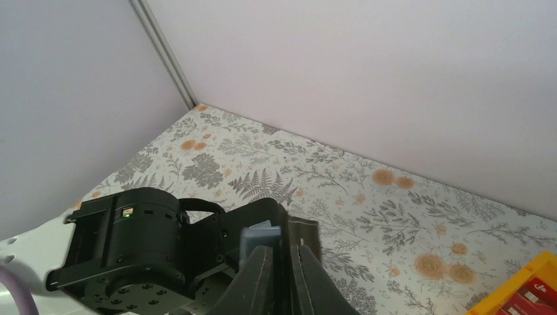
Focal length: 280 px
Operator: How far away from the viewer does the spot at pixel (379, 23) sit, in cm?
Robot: about 38.2 cm
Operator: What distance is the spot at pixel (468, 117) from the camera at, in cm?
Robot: about 39.8 cm
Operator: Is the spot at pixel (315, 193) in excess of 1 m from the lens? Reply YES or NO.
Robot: NO
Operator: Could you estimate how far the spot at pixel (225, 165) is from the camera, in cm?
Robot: about 66.4 cm
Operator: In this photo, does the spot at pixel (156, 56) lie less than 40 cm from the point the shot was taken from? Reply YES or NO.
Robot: NO
